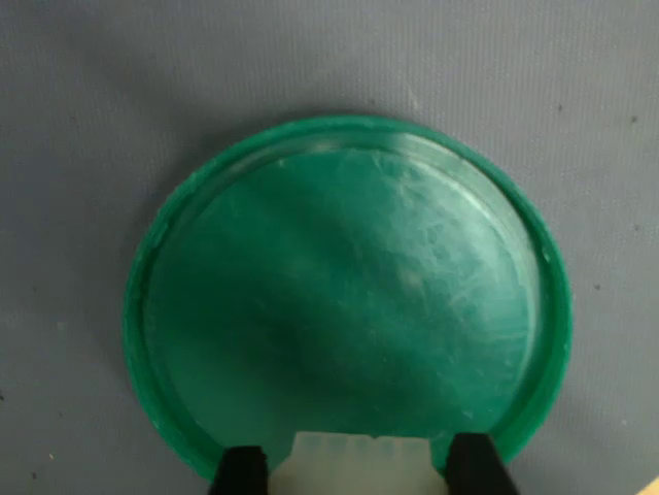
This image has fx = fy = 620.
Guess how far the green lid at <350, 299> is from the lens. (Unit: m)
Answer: About 0.127 m from the camera.
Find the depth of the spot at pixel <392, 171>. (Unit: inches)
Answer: It's 4.7 in away.
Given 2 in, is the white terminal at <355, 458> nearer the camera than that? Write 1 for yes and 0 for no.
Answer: 0
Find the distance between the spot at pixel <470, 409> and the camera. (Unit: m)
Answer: About 0.135 m from the camera.
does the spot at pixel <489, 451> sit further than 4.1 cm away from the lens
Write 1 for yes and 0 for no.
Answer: 1
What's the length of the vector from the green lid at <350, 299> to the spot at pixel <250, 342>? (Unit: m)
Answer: approx 0.023 m
